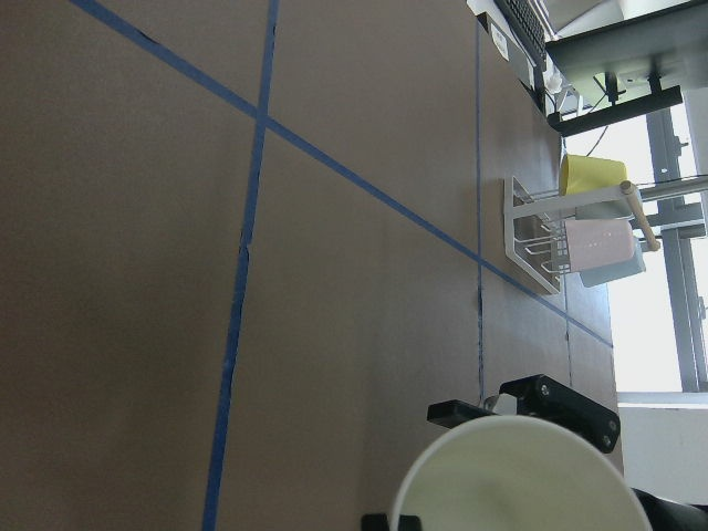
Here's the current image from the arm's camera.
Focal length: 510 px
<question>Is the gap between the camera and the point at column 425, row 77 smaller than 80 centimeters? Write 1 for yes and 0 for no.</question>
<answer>1</answer>
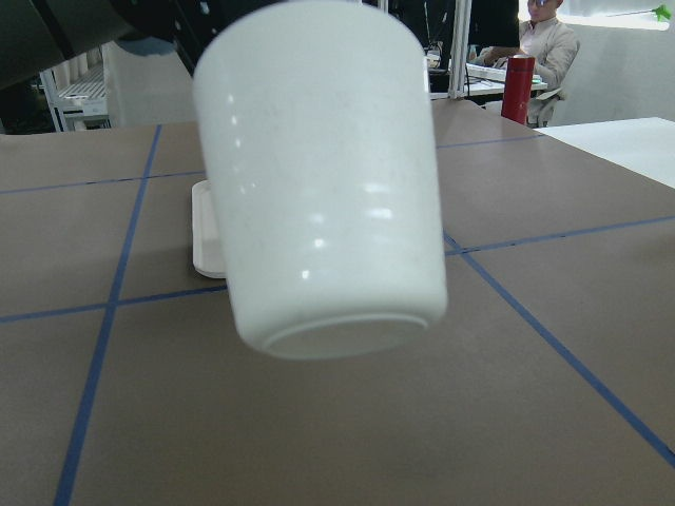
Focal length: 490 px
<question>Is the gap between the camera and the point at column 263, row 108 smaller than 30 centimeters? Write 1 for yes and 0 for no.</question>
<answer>1</answer>
